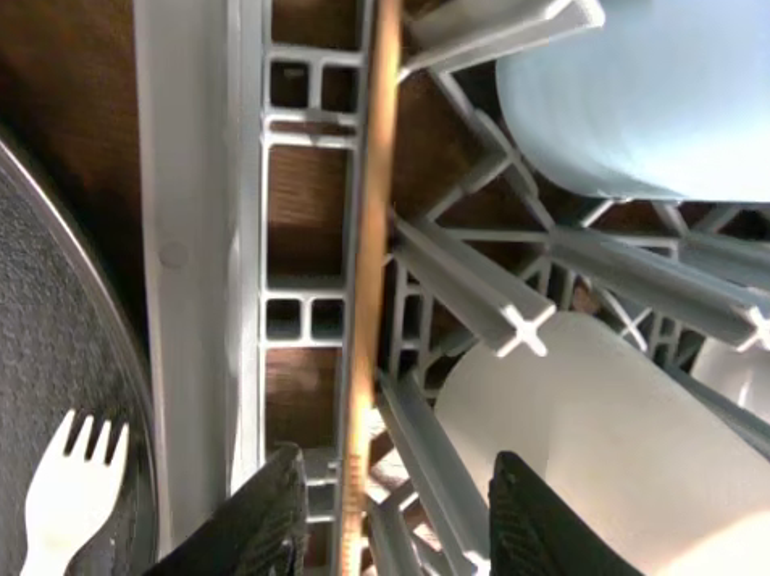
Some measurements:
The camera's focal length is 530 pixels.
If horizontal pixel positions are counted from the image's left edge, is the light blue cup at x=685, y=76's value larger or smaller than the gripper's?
Larger

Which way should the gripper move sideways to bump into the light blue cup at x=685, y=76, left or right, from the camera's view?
Right

